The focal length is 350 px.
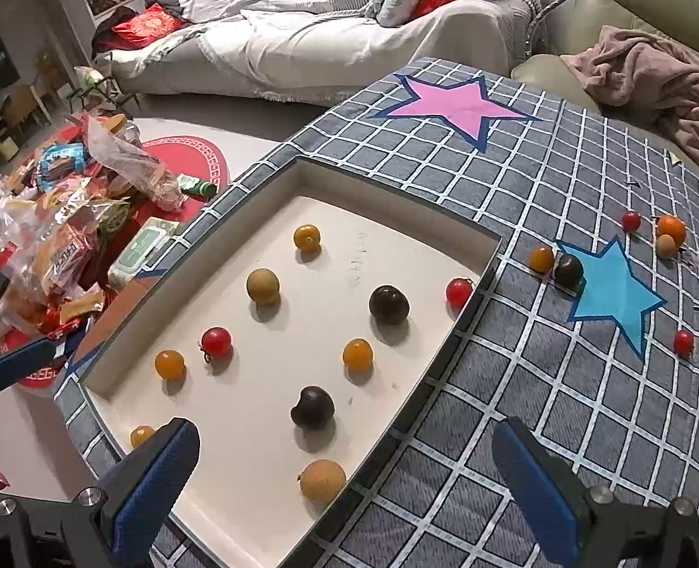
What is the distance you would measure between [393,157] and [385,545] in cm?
36.0

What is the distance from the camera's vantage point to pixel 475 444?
0.198 m

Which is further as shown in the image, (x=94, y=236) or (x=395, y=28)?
(x=395, y=28)

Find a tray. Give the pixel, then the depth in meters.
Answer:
[466, 308], 0.238 meters

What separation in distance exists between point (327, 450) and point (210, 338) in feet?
0.369

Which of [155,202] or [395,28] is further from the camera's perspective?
[395,28]

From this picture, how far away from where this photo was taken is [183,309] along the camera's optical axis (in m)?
0.276

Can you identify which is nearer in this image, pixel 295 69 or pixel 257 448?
pixel 257 448

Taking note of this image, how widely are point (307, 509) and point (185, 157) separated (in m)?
0.855

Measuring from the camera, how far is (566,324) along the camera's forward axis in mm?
236

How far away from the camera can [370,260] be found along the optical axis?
0.928 ft

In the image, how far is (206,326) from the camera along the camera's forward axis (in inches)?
10.35

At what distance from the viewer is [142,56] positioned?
1.550 m

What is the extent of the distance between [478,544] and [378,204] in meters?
0.275

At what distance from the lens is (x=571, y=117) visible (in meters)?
0.423

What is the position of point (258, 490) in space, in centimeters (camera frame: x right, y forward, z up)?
(-5.9, 19.0, -13.0)

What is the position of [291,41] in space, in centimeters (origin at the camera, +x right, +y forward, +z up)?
(-20.4, 105.3, 90.2)

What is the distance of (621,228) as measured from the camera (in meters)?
0.291

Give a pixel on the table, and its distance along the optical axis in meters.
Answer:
(466, 530), 0.166 meters
